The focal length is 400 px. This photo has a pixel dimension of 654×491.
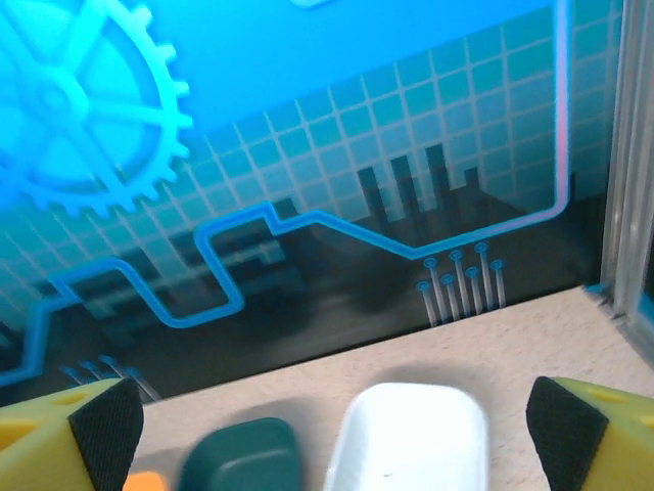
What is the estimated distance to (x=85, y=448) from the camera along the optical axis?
0.073 metres

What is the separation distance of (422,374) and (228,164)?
39.0cm

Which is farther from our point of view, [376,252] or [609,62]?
[376,252]

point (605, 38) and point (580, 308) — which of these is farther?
point (580, 308)

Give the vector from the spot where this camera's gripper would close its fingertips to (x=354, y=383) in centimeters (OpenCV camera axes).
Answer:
(3.7, 16.4, 50.2)

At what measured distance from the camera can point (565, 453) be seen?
0.080 metres

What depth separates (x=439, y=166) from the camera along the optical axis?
1.623ft

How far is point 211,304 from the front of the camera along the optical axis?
609 mm

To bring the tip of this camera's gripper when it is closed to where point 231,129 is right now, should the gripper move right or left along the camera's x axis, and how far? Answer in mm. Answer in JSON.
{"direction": "left", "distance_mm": 112}

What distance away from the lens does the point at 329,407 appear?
0.575 meters

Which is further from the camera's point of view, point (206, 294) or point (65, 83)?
point (206, 294)

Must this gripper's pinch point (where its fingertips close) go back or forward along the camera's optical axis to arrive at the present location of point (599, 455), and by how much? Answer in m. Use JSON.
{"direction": "back", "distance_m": 0.023}

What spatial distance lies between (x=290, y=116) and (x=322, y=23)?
10.0 centimetres

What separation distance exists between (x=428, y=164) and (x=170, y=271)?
1.257 ft

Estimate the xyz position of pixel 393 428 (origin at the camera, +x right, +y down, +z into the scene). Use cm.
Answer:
(8.5, 23.1, 51.7)

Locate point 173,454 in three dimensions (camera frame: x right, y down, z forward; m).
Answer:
(-0.233, 0.307, 0.594)

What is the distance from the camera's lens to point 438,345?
1.972 ft

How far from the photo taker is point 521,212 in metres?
0.539

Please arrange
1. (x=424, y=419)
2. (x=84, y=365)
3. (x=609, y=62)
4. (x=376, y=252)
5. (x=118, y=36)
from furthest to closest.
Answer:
1. (x=84, y=365)
2. (x=376, y=252)
3. (x=424, y=419)
4. (x=609, y=62)
5. (x=118, y=36)

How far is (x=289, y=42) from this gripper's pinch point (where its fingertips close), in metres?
0.400

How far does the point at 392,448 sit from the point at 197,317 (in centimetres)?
34.2

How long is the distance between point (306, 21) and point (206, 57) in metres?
0.108

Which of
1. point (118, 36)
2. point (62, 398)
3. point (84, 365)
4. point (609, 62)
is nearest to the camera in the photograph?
point (62, 398)

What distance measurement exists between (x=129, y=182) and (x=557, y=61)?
51.0cm

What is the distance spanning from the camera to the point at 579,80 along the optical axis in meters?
0.438

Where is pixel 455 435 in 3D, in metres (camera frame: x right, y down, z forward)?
(0.155, 0.226, 0.485)

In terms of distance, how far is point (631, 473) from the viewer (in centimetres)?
6.3
